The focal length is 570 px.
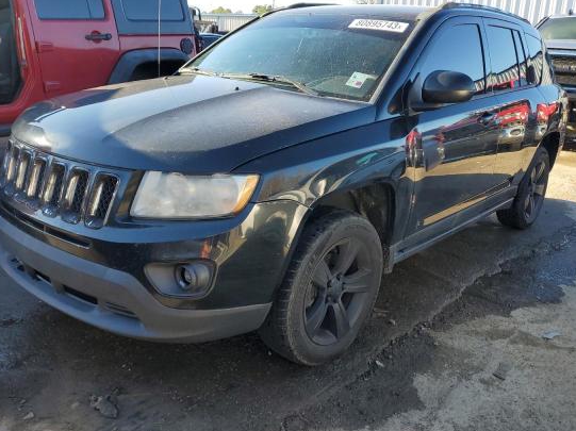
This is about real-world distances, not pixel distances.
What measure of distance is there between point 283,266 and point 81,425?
108 centimetres

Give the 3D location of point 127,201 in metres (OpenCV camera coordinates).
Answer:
(-0.64, -0.06, 2.28)

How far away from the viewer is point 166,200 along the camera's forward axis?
7.45 ft

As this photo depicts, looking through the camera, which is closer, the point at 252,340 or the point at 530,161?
the point at 252,340

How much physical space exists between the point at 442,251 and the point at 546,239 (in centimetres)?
114

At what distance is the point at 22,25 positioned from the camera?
5038 mm

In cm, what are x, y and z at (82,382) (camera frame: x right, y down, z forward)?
(-96, 78, 270)

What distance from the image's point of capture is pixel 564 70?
325 inches

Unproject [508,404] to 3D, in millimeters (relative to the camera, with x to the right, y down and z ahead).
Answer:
(1049, 901, 2728)

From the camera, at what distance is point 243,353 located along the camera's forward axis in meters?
3.01

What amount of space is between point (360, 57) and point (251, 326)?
166cm

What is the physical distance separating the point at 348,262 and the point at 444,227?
1.03m

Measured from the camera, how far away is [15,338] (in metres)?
3.02

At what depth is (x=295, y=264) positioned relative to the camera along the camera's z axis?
2.51 metres

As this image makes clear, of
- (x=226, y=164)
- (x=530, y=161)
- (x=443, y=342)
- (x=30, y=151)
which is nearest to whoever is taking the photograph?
(x=226, y=164)

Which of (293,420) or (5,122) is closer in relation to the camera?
(293,420)

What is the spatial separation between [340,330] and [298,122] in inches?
42.7

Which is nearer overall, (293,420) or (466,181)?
(293,420)

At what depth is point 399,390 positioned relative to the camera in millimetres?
2788

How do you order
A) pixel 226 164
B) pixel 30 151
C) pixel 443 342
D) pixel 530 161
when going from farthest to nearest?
pixel 530 161 > pixel 443 342 > pixel 30 151 > pixel 226 164

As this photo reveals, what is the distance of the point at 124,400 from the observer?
2.61m

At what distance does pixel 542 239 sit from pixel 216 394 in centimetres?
354

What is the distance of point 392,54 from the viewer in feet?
10.3
